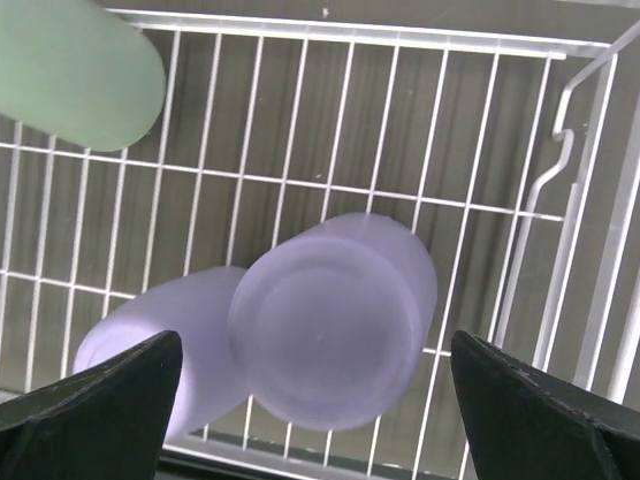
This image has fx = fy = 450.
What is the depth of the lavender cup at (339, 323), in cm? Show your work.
Physical size ~ 5.9 cm
Endpoints: (296, 237), (384, 412)
Size in the image = sqrt((384 - 296)**2 + (412 - 237)**2) = 196 px
Distance = focal length * physical size / size in the image = 450 * 5.9 / 196 = 13.5 cm
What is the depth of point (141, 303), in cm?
19.0
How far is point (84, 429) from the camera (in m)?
0.09
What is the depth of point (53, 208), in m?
0.34
